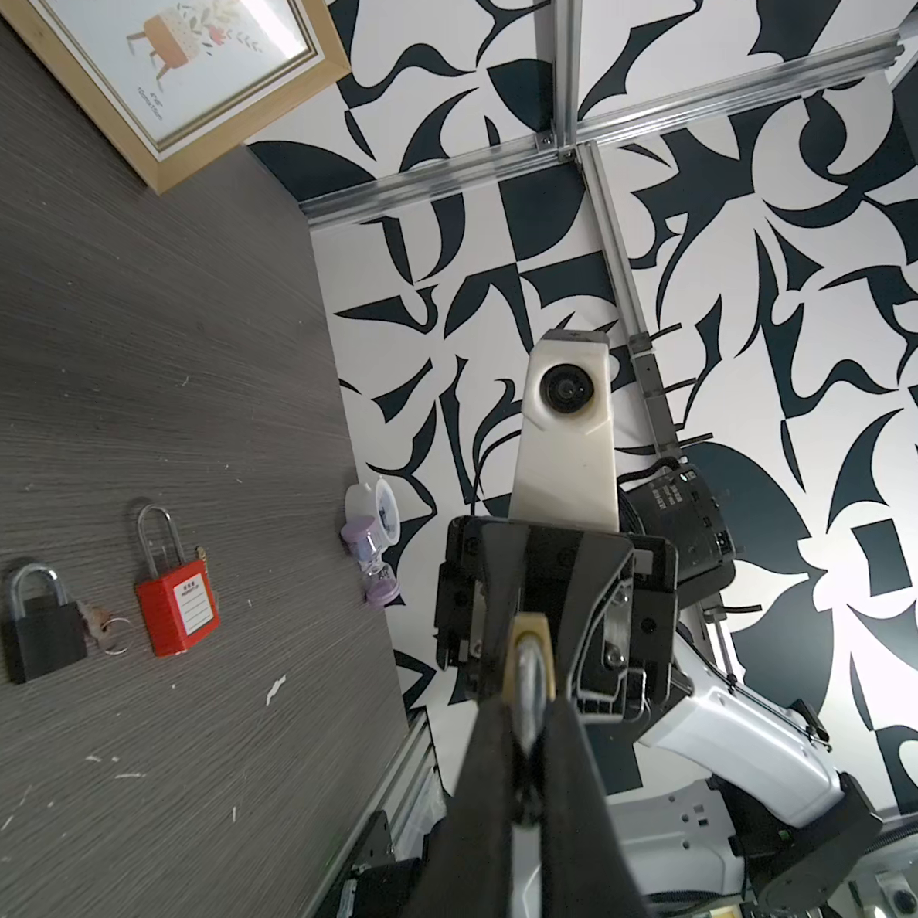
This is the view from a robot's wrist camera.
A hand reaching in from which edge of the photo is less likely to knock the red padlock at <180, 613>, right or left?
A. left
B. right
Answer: B
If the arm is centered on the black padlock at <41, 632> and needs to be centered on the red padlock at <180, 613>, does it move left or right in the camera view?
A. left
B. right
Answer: B
